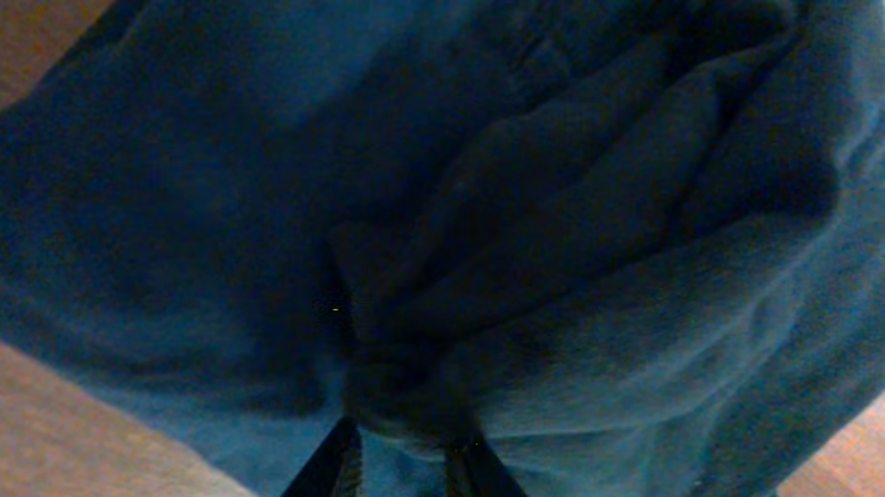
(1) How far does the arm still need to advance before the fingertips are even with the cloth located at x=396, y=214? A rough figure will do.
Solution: 4 cm
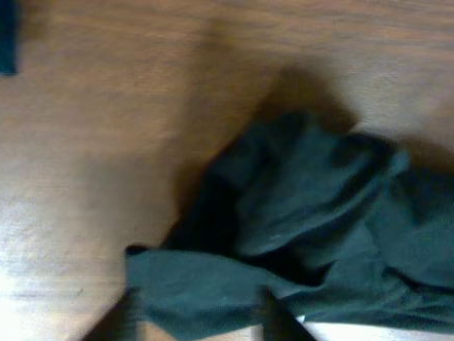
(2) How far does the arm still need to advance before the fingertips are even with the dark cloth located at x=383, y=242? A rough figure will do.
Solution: 6 cm
